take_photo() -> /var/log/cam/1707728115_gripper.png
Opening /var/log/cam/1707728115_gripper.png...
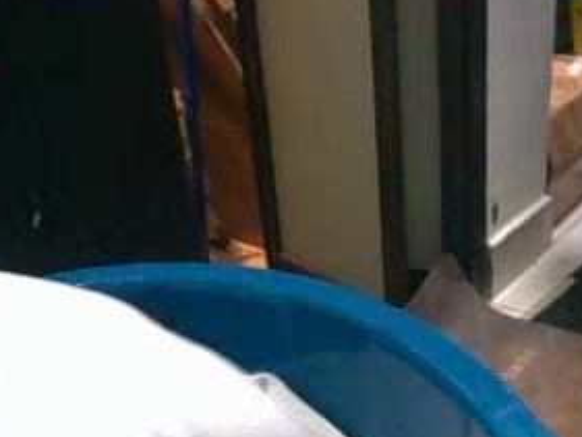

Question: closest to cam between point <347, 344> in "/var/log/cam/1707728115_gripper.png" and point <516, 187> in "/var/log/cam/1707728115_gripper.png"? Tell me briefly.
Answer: Should be point <347, 344> in "/var/log/cam/1707728115_gripper.png".

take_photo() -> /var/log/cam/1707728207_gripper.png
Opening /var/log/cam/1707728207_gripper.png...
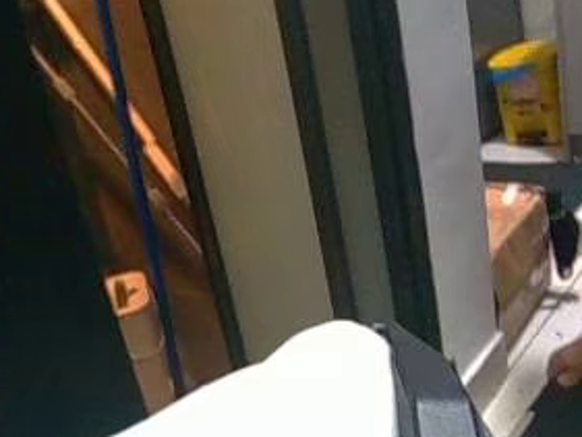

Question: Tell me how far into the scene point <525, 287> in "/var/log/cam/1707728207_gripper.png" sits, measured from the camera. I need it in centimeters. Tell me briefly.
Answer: It's 154.6 cm away.

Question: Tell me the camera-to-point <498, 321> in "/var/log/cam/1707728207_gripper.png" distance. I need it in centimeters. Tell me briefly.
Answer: 144.1 cm from the camera.

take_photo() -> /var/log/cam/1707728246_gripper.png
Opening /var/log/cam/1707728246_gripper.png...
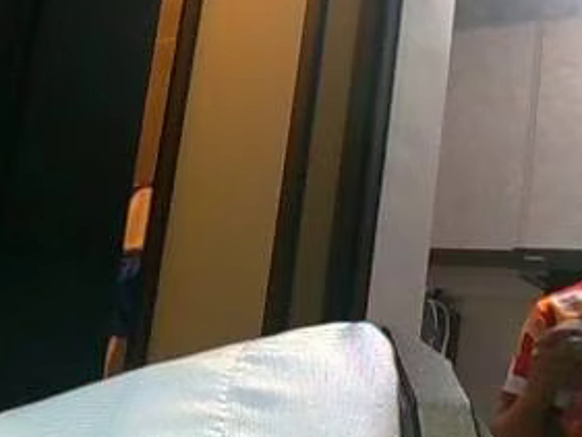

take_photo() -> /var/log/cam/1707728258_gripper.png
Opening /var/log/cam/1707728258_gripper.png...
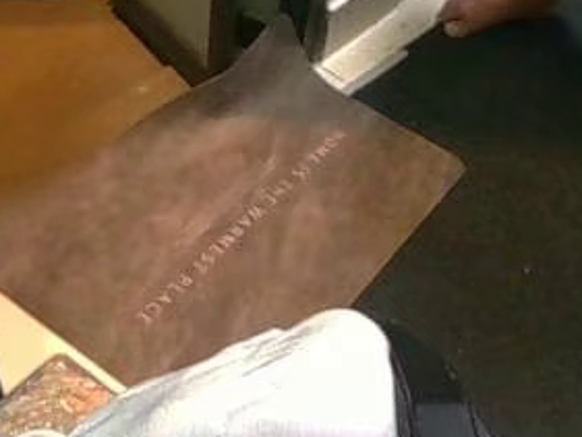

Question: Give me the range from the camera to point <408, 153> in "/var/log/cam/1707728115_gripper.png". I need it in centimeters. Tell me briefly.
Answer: Somewhere near 111.0 cm.

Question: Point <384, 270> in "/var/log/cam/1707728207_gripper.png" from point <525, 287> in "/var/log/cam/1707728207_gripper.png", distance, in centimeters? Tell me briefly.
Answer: Straight line: 45.7 cm.

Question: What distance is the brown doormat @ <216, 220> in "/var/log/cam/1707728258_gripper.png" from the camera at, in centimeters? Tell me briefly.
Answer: It's 102.2 cm away.

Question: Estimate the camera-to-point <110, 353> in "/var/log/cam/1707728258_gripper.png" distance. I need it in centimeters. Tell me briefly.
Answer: About 90.0 cm.

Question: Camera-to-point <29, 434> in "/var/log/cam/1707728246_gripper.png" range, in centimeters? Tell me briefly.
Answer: About 8.3 cm from the camera.

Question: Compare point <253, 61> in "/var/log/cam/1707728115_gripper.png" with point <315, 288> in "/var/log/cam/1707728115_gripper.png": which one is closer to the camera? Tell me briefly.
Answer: Point <315, 288> in "/var/log/cam/1707728115_gripper.png" is in front.

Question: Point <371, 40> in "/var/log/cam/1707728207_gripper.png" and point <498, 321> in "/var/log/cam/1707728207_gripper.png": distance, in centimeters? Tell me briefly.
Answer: That's roughly 59.5 cm.

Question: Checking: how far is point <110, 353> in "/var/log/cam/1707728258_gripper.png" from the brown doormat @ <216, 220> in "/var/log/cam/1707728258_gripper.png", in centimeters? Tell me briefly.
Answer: Just about 21.4 cm.

